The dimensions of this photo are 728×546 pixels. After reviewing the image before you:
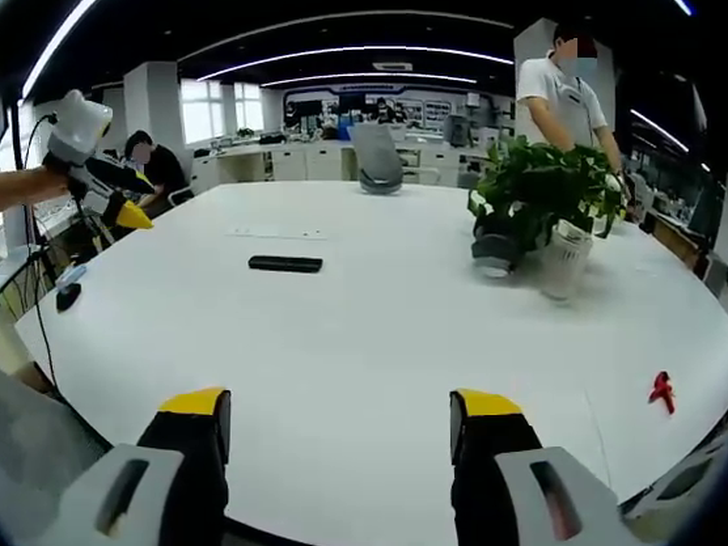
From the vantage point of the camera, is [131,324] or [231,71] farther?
[231,71]

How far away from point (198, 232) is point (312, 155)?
2198mm

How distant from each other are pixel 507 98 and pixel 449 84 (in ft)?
3.951

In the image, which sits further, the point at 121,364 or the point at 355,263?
the point at 355,263

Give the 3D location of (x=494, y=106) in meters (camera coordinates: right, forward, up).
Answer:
(2.473, 4.004, 3.023)

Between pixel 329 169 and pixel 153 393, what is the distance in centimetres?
267.0

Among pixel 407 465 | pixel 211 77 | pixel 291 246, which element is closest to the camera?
pixel 407 465

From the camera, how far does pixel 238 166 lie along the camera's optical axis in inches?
119.52

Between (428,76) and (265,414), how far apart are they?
594.8 cm

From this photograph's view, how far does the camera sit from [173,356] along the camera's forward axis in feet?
1.003

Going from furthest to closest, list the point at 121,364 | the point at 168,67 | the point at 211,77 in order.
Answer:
the point at 211,77
the point at 168,67
the point at 121,364

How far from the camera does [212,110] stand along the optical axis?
4.040 m

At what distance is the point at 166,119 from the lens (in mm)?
3073

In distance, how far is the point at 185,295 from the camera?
0.431 m

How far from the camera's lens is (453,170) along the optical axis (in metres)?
2.433

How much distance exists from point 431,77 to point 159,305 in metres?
5.886

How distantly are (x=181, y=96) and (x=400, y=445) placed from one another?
535.9 centimetres

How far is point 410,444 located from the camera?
0.232 metres

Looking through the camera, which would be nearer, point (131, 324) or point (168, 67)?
point (131, 324)

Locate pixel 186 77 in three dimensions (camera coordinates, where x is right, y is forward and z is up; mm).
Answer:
(-3156, 3302, 3599)

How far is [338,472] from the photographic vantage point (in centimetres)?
20.5

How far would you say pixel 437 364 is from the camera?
32.3cm

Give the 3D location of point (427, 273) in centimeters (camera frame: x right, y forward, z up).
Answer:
(11.9, 50.9, 0.0)
